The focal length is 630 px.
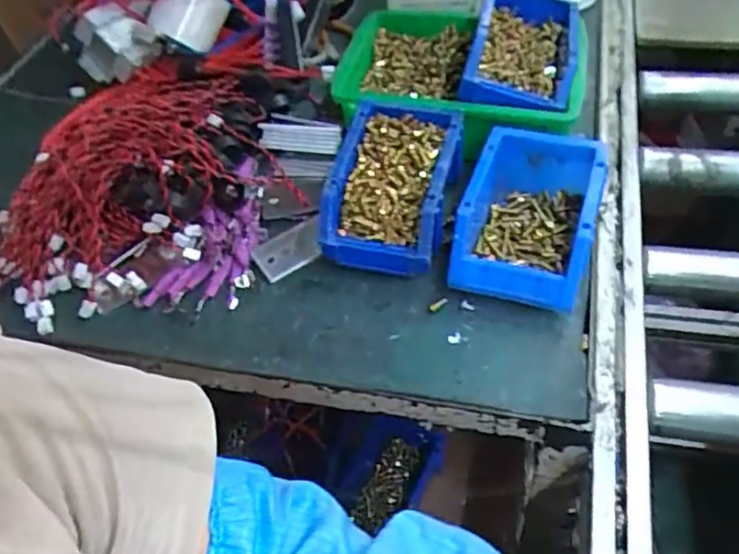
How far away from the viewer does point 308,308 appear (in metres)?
0.554

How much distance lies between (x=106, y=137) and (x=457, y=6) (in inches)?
16.76

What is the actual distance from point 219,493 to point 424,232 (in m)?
0.280

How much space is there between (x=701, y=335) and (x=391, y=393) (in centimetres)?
56.1

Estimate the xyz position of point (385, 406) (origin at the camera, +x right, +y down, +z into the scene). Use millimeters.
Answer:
(13, 105, 508)

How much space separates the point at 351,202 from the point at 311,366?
14.8 cm

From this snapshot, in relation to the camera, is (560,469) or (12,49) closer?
(560,469)

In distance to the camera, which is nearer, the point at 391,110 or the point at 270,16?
the point at 391,110

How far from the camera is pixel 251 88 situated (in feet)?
2.359

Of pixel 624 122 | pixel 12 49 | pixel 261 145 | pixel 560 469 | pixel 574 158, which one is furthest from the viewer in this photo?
pixel 12 49

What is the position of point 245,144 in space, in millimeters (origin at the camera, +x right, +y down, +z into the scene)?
(-129, -139, 666)

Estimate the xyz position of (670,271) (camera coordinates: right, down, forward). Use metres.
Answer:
(0.298, -0.005, 0.604)

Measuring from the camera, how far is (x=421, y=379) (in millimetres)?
503

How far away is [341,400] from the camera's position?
517 mm

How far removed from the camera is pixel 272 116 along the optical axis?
0.694m

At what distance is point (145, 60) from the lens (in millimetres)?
760

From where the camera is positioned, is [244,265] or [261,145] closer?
[244,265]

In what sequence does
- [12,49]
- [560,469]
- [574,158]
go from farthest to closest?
[12,49], [574,158], [560,469]

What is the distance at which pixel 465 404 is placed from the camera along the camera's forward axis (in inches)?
19.03

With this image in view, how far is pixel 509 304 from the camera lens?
1.759 feet

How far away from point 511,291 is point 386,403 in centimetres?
13.8

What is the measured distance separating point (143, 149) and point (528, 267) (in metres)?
0.368

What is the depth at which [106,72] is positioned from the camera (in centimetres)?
75.6
